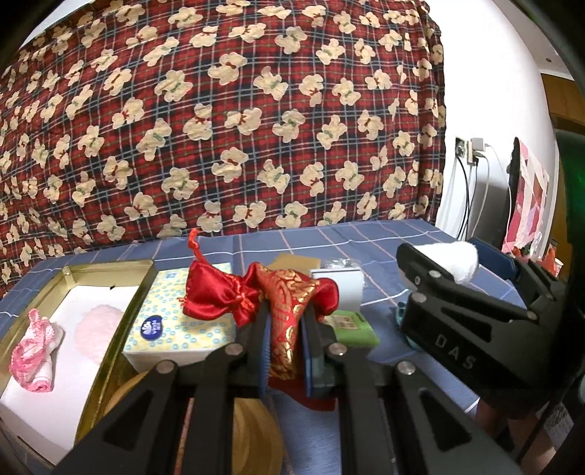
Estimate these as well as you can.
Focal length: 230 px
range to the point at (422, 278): 4.1 inches
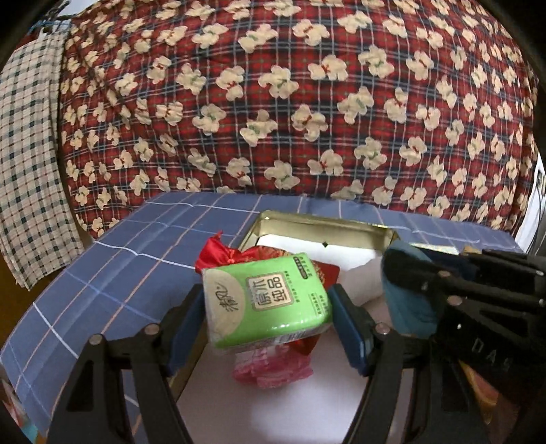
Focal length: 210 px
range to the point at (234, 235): 13.3 inches
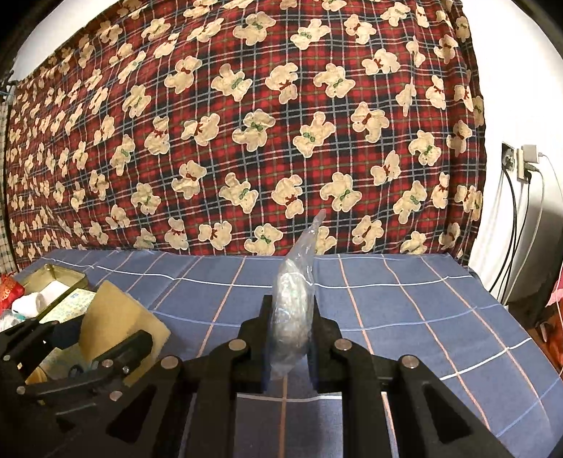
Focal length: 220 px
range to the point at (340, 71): 12.6 inches
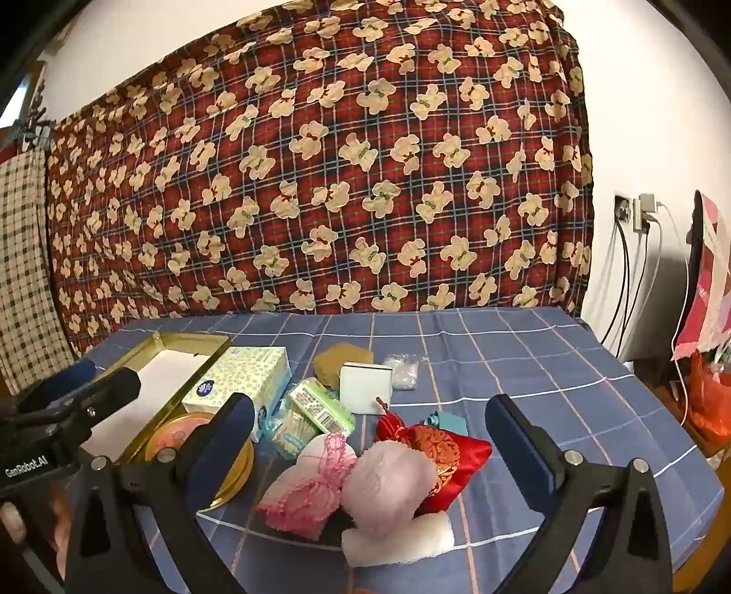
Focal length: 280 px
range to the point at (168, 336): 16.8 inches
